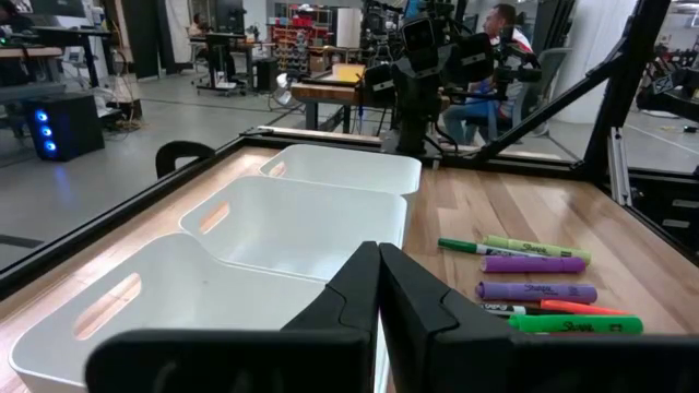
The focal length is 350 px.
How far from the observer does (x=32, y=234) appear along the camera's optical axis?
184.3 cm

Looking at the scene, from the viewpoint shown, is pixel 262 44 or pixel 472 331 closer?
pixel 472 331

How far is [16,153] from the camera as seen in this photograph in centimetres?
289.1

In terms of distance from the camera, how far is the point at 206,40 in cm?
413.8

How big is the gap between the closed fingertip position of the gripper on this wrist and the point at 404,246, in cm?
34.1

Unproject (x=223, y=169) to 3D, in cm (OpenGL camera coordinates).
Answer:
(-23.4, 5.4, -64.3)

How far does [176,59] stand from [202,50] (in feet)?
1.092

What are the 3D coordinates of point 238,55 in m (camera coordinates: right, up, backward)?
(-1.402, 1.789, -4.369)

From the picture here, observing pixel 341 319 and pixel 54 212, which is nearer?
pixel 341 319

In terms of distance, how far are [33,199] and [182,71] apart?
2943 millimetres

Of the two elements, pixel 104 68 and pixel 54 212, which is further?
pixel 104 68

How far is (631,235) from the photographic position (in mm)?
503

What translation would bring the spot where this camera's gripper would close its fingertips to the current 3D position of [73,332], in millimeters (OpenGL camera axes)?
(-179, -62, -103)

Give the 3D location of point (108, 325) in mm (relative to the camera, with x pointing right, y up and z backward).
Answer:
(-164, -85, -236)

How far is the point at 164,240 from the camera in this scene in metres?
0.279

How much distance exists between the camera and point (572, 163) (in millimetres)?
730

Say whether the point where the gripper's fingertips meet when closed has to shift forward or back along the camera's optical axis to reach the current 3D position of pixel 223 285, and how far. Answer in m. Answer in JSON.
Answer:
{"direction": "forward", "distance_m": 0.187}

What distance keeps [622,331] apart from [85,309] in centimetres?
41.9

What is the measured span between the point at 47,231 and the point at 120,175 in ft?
2.689

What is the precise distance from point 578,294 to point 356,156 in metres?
0.318

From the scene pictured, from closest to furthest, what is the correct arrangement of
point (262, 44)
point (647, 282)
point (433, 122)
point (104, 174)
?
point (647, 282) < point (433, 122) < point (104, 174) < point (262, 44)

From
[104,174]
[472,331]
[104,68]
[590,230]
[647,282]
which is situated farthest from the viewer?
[104,68]

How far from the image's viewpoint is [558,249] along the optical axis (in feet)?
1.407

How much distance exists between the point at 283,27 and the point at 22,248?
10.924 ft

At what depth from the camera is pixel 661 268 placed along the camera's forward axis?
0.429 m

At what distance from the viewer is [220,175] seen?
2.019ft

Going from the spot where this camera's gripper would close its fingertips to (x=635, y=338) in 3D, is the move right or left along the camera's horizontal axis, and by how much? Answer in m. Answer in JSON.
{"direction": "right", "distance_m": 0.019}
